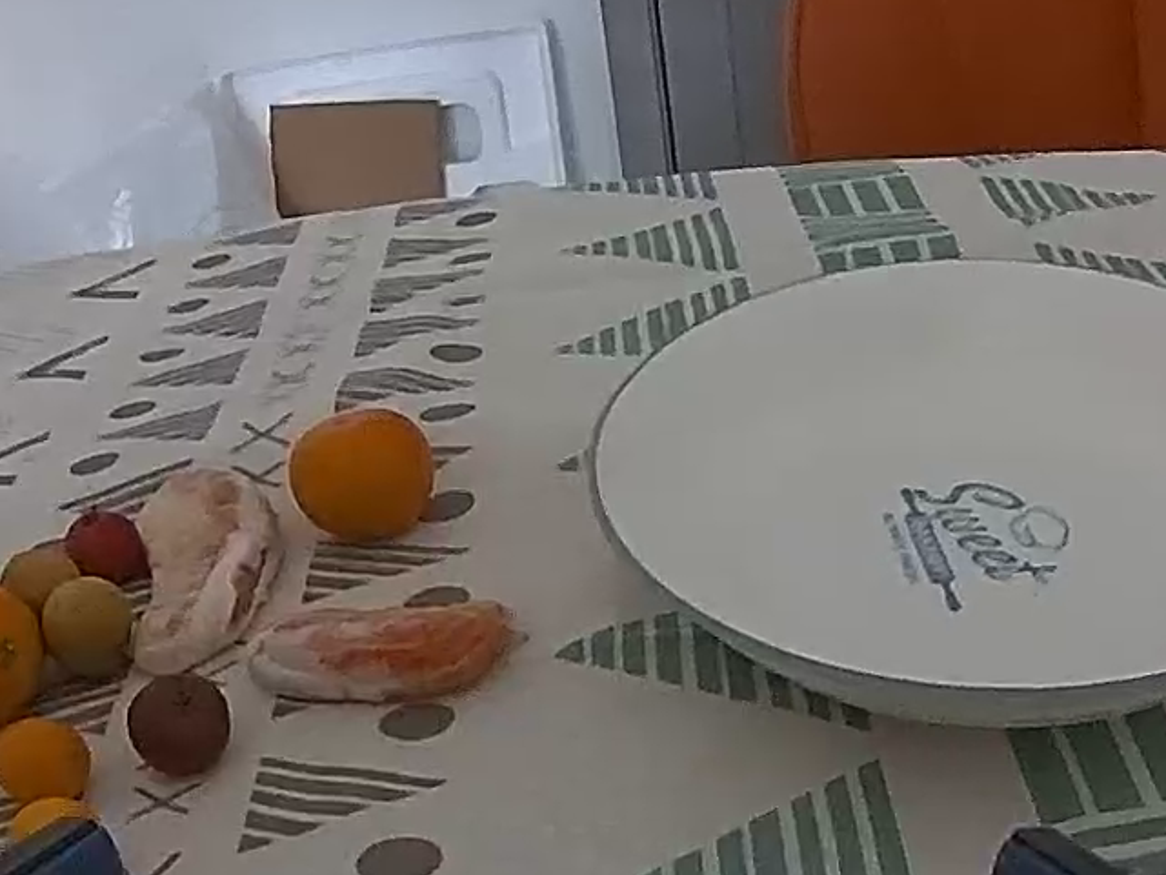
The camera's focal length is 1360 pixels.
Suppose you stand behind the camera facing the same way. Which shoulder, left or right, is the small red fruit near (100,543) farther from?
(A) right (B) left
A

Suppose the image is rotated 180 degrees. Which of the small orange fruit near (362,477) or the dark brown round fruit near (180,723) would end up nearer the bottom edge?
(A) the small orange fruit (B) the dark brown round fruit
A

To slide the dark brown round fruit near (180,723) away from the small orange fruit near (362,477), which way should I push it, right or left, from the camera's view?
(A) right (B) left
B

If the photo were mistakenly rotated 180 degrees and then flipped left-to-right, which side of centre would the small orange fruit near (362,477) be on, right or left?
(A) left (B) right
A

